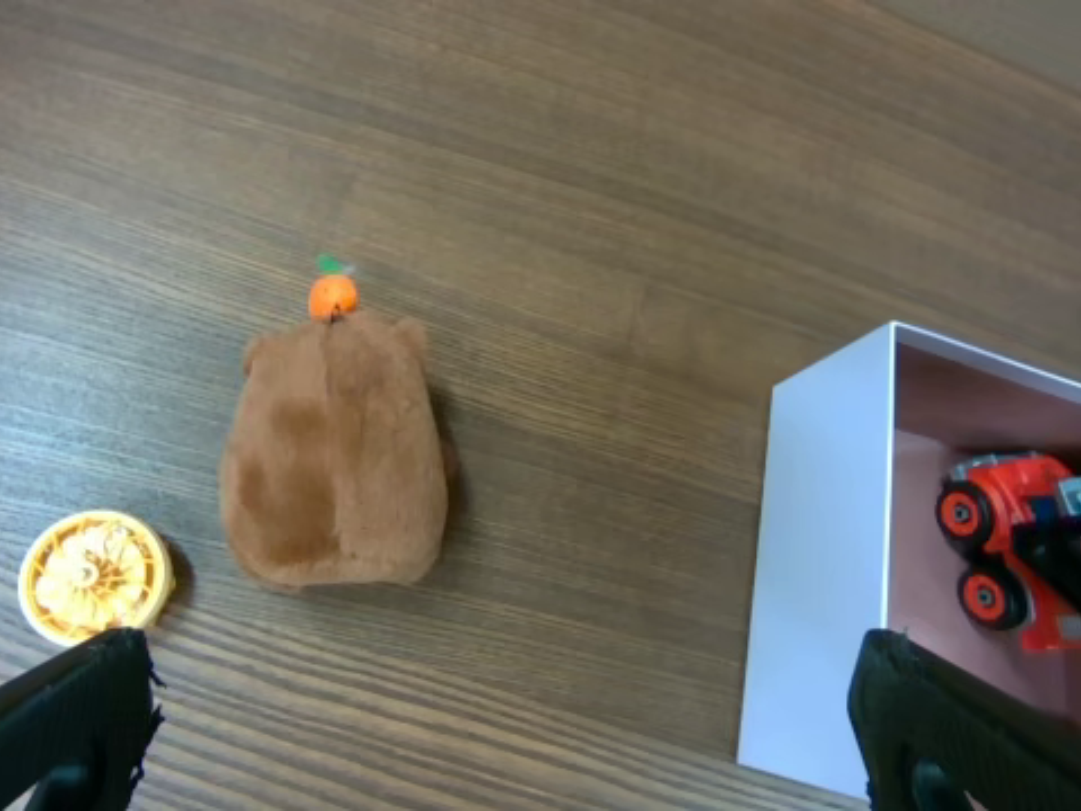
The depth of the red toy car at 992,487 is 36.4 cm.
To grasp the plush at 332,465, the gripper must open about 7.7 cm.
Taking depth into account, the red toy car at 992,487 and the plush at 332,465 are 32.4 cm apart.
